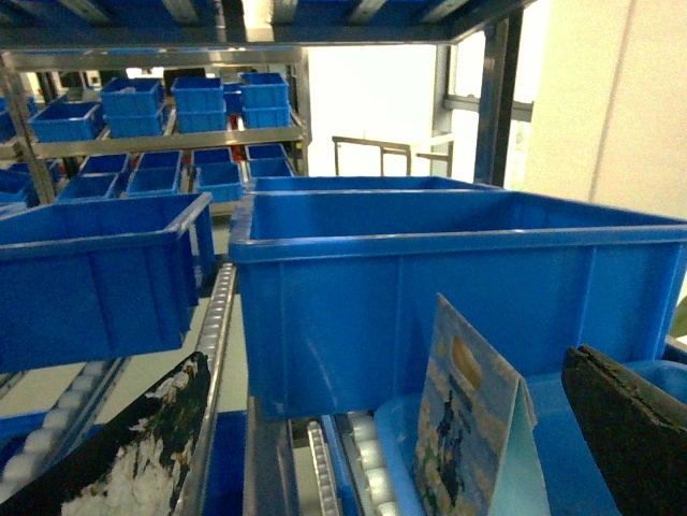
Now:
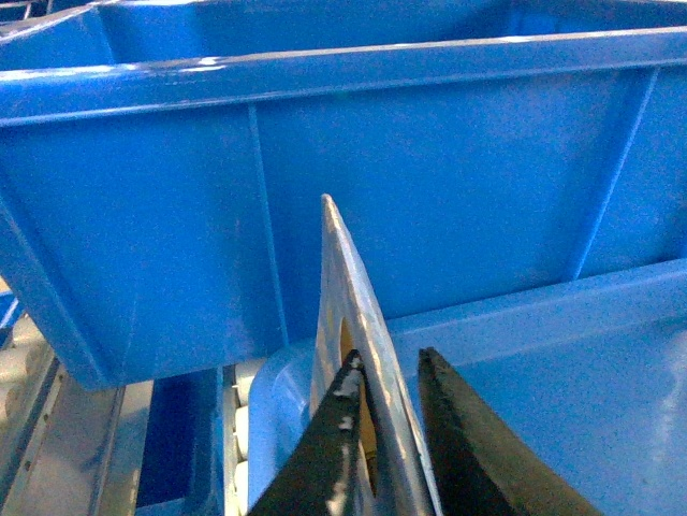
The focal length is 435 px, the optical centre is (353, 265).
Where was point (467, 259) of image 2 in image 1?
[504, 350]
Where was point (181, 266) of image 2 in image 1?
[347, 339]
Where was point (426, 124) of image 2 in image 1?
[481, 269]
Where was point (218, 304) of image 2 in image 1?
[360, 366]
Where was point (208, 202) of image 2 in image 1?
[370, 303]
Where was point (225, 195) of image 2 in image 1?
[379, 300]
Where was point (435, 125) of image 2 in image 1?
[485, 270]
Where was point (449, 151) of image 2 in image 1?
[492, 283]
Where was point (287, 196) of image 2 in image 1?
[409, 302]
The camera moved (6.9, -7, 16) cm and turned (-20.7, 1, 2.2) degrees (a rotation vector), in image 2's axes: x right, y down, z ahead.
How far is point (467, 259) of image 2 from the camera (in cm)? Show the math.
Match in image 1: (504, 350)
Lens distortion: small
With the camera's turn undone = (504, 350) rotated by (20.7, -1, -2.2) degrees = (495, 185)
Parallax in y = 185 − 259 = -74 px
Pixels from centre = 185 − 265 = -80 px
Depth = (focal length × move down − pixels from centre × move ahead) ÷ parallax = (435 × (-7) − (-80) × 16) ÷ (-74) = (-3045 − (-1280)) ÷ (-74) = -1765 ÷ (-74) = 23.9 cm
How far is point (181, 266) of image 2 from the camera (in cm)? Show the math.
Match in image 1: (347, 339)
Lens distortion: small
With the camera's turn undone = (347, 339) rotated by (20.7, -1, -2.2) degrees = (339, 180)
Parallax in x = 339 − 181 = 158 px
Pixels from centre = 339 − 353 = -14 px
Depth = (focal length × move right − pixels from centre × move ahead) ÷ parallax = (435 × 6.9 − (-14) × 16) ÷ 158 = (3001.5 − (-224)) ÷ 158 = 3225.5 ÷ 158 = 20.4 cm
